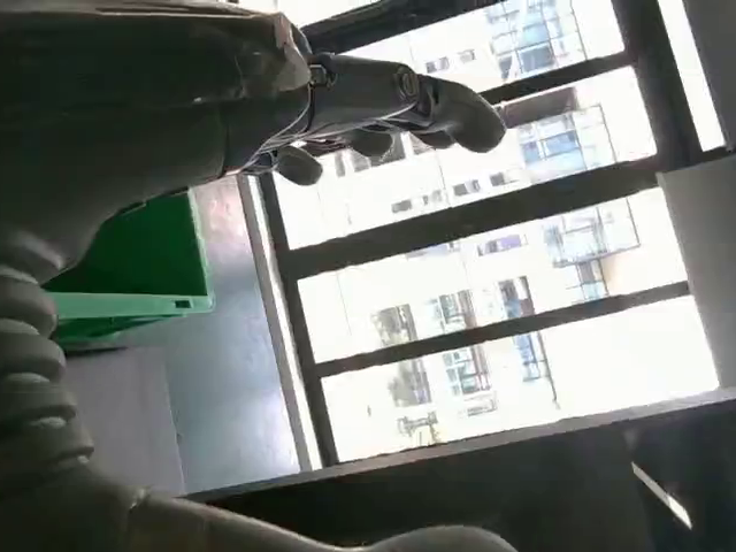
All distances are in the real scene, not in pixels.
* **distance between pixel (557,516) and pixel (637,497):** 0.057 metres
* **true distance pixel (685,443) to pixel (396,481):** 0.212 metres
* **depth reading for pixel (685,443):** 0.331 metres
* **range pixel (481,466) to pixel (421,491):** 0.051 metres
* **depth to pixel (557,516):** 0.348 metres
